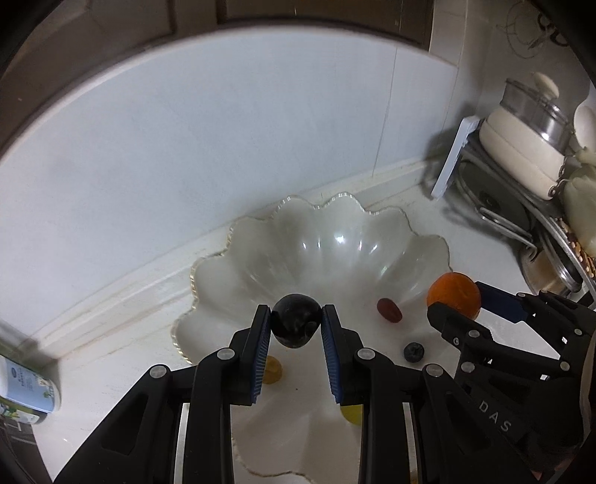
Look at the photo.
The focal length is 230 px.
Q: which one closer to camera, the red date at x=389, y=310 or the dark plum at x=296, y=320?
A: Closer: the dark plum
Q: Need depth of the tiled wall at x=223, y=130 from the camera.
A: 16.4 cm from the camera.
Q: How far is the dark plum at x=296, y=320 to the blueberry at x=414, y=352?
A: About 16.3 cm apart.
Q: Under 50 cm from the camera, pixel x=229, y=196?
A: Yes
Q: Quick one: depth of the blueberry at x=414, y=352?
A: Approximately 19.8 cm.
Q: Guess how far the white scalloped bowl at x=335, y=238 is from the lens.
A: It's about 26.5 cm away.
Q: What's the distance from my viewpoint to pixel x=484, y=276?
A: Around 27.0 cm.
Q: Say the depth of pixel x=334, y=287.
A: Around 26.0 cm.
